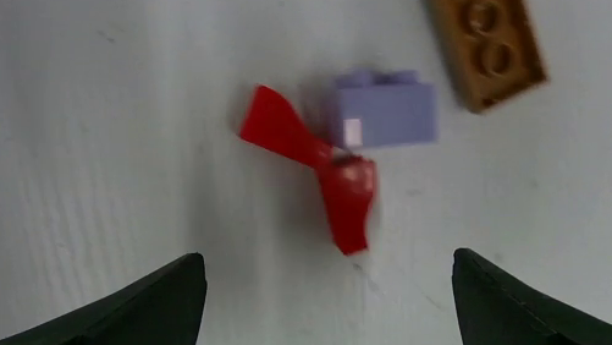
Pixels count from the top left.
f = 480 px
Input: Depth to the small purple brick at [380, 108], please. Roughly is fine. Tell me briefly.
Output: Looking through the camera, the small purple brick at [380, 108] is about 15 cm away.
Input: The gripper must shift which way to line up with the small purple brick at [380, 108], left or right? Tell me briefly.
Output: The small purple brick at [380, 108] lies to the gripper's right.
